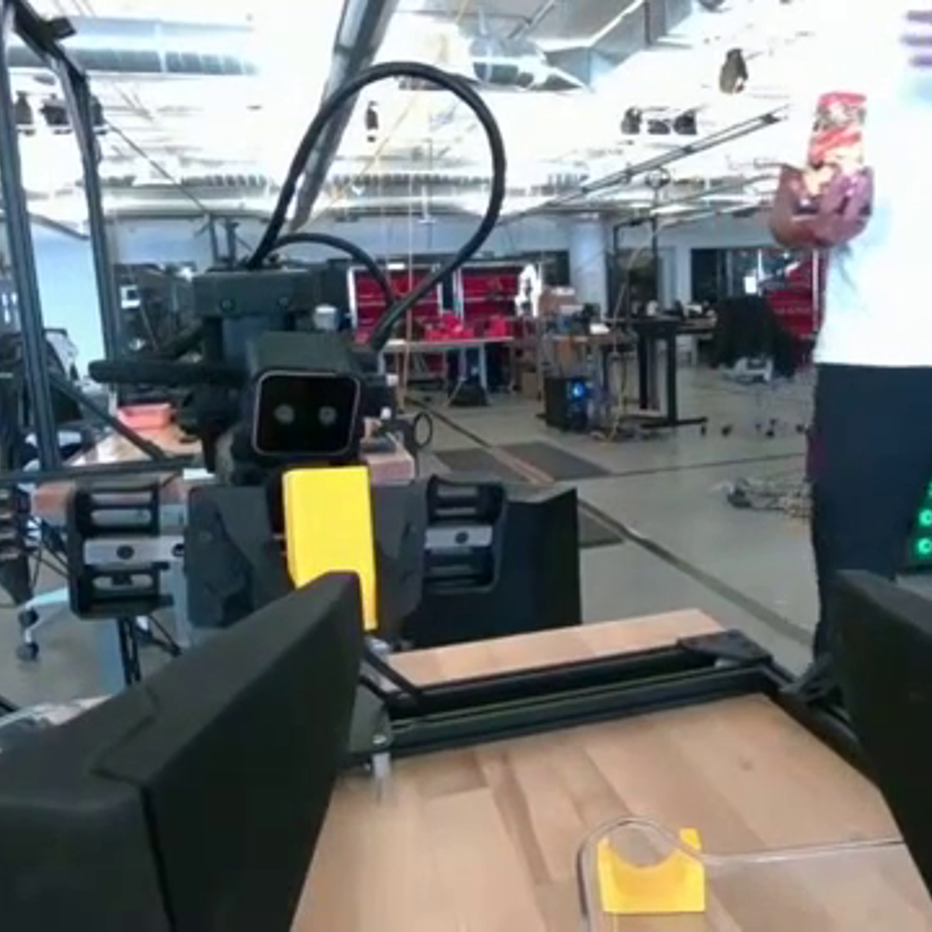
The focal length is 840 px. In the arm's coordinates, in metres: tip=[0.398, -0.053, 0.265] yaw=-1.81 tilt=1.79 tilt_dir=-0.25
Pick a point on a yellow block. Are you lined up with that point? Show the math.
Yellow block: pixel (324, 493)
Where the gripper would land if lowered straight down: below the picture
Gap right in the picture ≈ -0.087 m
Gap up in the picture ≈ 0.191 m
Picture right, in the arm's axes = (cos(yaw), sin(yaw)) = (cos(-1.81), sin(-1.81)) = (-0.237, -0.972)
Picture up, in the arm's axes = (-sin(yaw), cos(yaw)) = (0.972, -0.237)
Move = gap right * picture right + gap up * picture up = -0.087 * (-0.237, -0.972) + 0.191 * (0.972, -0.237) = (0.206, 0.039) m
Goal = tip + move = (0.398, -0.053) + (0.206, 0.039) = (0.604, -0.014) m
Length of the move = sqrt(0.206^2 + 0.039^2) = 0.210 m
Lined up (within 0.02 m)? 0.210 >= 0.02, so no
